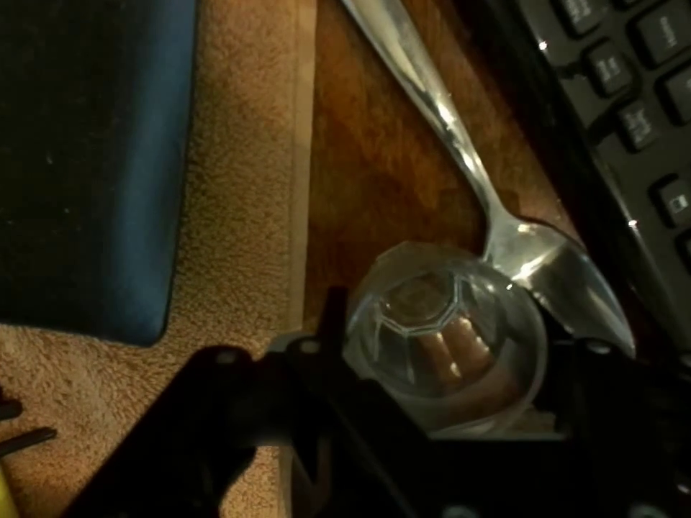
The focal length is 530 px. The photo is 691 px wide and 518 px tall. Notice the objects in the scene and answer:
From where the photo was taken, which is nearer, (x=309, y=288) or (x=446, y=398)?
(x=446, y=398)

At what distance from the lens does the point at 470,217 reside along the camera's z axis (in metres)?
0.187

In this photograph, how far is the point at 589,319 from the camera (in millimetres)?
181

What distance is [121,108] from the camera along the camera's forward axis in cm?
15.9

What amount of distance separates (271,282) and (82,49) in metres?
0.097

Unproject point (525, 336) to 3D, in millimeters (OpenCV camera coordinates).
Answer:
(50, 21, 148)

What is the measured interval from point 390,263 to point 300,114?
6.0 centimetres

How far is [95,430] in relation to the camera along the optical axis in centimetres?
20.9

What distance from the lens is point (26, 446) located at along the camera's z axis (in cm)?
20.6

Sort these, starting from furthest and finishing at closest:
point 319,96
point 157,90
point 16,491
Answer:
point 16,491 → point 319,96 → point 157,90

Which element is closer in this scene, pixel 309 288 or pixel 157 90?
pixel 157 90

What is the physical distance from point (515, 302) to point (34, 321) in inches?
5.83

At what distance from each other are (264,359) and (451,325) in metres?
0.075

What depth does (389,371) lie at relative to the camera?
0.554 ft

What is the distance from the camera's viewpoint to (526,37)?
15.6 cm

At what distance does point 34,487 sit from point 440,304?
0.600 ft

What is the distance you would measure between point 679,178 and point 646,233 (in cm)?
1.8

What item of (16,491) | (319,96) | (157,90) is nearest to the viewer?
(157,90)

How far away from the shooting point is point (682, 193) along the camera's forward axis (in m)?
0.162

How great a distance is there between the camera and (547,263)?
0.590 ft

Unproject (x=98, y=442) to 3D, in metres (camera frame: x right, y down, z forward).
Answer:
(-0.100, 0.074, 0.210)

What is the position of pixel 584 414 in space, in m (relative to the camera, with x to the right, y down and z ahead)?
(0.042, 0.027, 0.094)

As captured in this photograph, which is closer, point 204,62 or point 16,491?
point 204,62
